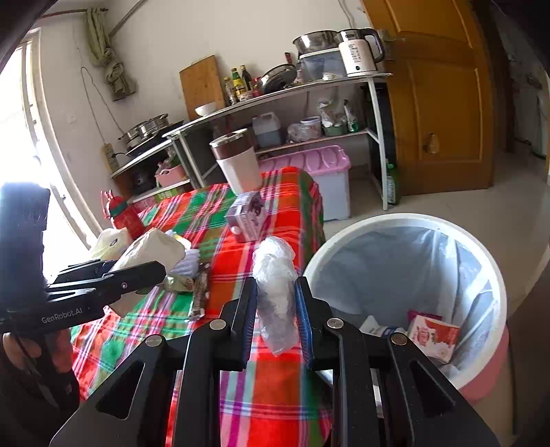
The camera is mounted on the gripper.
Prompt: what is distance of the red-and-white carton near column 433, row 335 to the camera
Give it in centimetres. Leave out the unit.
Response: 18.3

Prompt: Depth check: which is nearer the camera, the white bin near column 406, row 220 or point column 252, row 348?
Response: point column 252, row 348

Prompt: How far does the camera sit from point column 126, row 319 (centimetres)? Leave out the unit.
Response: 25.5

Prompt: What's the 3D distance point column 252, row 348 to the red-and-white carton near column 433, row 335 (centimetres)? Leave out the unit.
Response: 22.0

